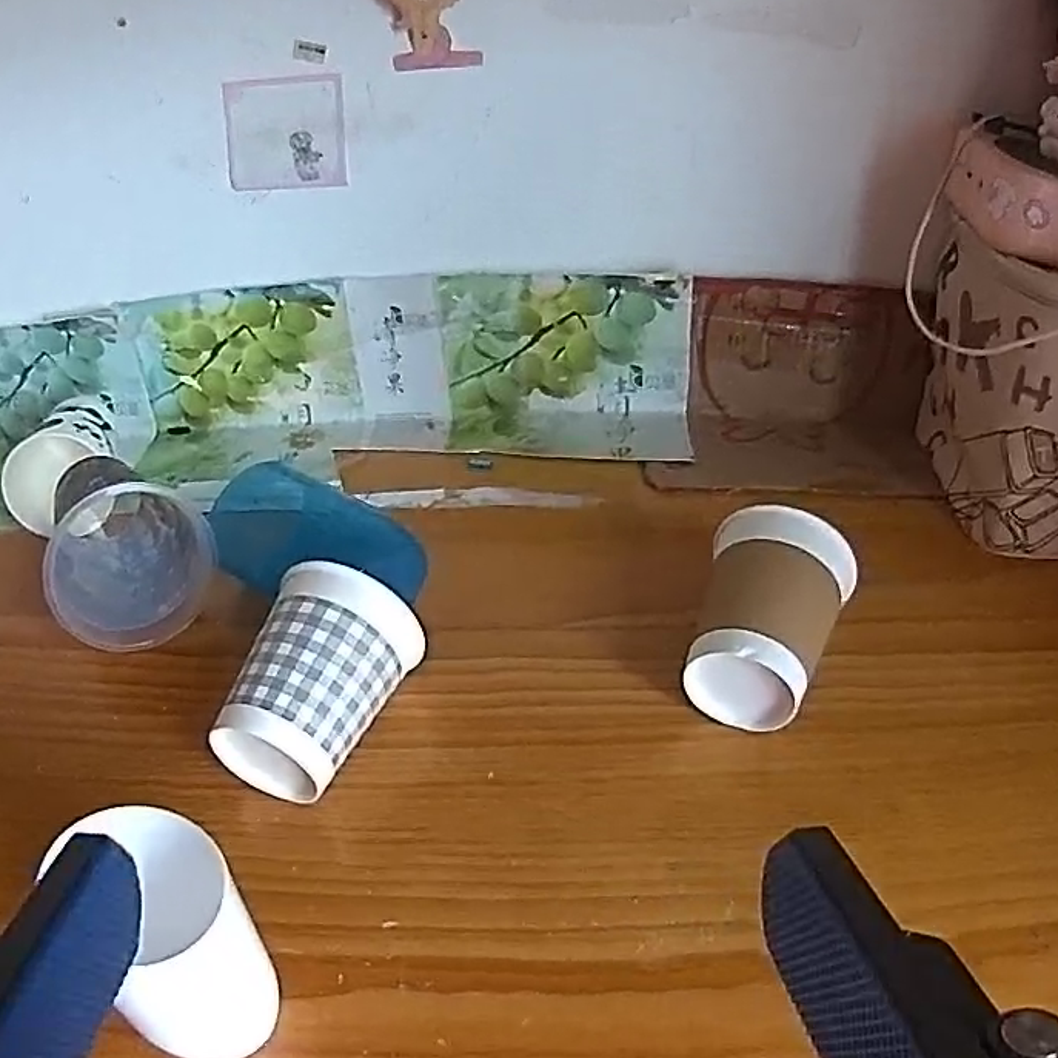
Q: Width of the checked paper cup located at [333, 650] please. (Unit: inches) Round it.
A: About 2 in.
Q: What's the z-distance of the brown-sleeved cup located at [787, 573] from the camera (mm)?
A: I'd estimate 394 mm.
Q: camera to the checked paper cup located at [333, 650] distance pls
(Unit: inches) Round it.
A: Approximately 15 in.
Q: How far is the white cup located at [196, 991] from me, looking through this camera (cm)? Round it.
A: Depth: 26 cm.
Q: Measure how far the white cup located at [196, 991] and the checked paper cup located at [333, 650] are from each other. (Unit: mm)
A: approx 157 mm
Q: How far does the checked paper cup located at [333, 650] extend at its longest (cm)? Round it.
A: Roughly 10 cm.
